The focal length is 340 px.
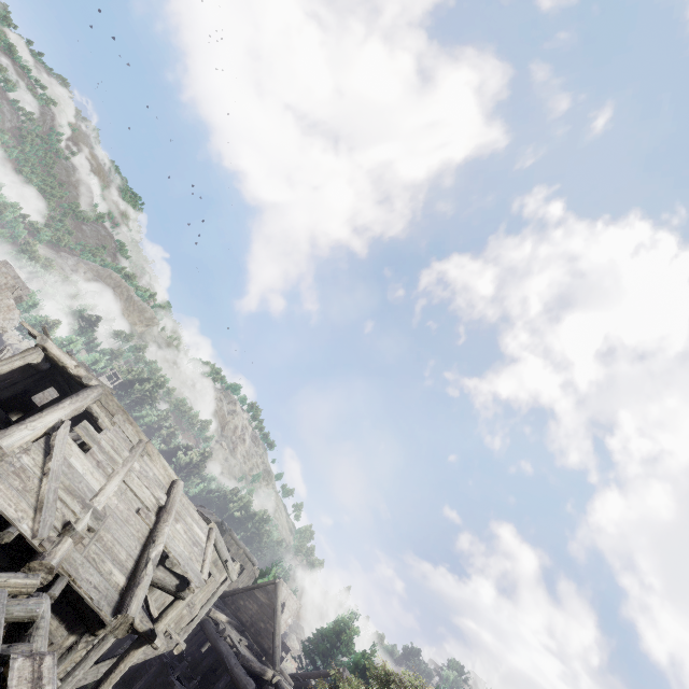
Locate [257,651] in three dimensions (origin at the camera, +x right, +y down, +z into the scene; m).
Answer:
(-4.71, 16.70, 18.72)

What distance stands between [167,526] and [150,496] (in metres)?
1.24

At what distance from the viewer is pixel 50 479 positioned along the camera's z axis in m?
8.06

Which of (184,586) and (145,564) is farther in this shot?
(184,586)

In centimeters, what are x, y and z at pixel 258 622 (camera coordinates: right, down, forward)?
(-509, 1653, 2047)

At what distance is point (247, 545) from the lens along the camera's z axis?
7981cm

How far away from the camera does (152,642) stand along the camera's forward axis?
1045cm

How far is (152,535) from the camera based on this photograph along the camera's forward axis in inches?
404

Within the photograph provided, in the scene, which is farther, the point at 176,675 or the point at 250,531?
the point at 250,531

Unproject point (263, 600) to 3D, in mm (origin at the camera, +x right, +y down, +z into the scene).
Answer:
(-5139, 16166, 21781)

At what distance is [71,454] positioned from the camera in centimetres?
938

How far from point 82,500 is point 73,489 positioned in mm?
345

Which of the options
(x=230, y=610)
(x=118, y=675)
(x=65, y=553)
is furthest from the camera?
(x=230, y=610)

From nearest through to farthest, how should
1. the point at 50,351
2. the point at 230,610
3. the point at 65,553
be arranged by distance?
the point at 65,553, the point at 50,351, the point at 230,610

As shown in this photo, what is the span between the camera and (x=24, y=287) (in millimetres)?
59406

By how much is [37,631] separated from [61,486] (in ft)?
17.6

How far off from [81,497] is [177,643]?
831cm

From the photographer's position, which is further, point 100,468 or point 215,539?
point 215,539

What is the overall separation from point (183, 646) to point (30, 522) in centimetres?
974

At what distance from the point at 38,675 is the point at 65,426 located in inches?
313

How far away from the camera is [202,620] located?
1931 cm

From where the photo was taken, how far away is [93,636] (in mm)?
7863

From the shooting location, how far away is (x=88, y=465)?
31.9 feet
